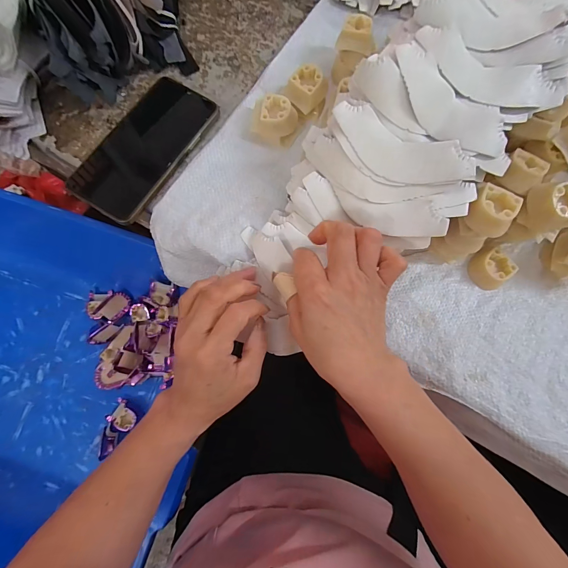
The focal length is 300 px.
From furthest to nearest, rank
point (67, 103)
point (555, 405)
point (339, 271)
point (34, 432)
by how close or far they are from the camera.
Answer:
point (34, 432) > point (67, 103) > point (555, 405) > point (339, 271)

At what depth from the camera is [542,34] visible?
0.724 feet

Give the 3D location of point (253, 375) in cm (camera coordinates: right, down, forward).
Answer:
(-2.5, 7.4, 25.1)

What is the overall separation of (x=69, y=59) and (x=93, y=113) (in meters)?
0.056

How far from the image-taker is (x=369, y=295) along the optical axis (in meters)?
0.230

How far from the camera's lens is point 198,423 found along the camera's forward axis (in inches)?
10.05

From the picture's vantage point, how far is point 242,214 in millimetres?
308

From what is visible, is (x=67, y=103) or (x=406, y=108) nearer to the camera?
(x=406, y=108)

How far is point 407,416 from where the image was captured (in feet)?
0.669

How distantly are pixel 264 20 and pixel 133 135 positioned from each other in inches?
8.70

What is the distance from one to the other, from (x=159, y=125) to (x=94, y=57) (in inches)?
5.19

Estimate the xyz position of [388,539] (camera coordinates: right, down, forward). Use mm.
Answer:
(107, 260, 311)

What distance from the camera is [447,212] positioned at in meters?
0.241

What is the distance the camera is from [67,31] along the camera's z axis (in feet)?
0.937

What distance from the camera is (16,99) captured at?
0.307 meters

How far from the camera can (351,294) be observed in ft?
0.726

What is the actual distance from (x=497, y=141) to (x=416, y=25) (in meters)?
0.119

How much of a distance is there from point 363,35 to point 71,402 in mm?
668

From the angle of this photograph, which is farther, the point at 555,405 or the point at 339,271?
the point at 555,405

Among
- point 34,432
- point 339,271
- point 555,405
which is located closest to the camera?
point 339,271

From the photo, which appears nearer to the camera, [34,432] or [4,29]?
[4,29]

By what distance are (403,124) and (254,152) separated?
0.156 m

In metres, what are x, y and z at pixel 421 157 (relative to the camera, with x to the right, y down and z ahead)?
(0.109, -0.100, 0.234)
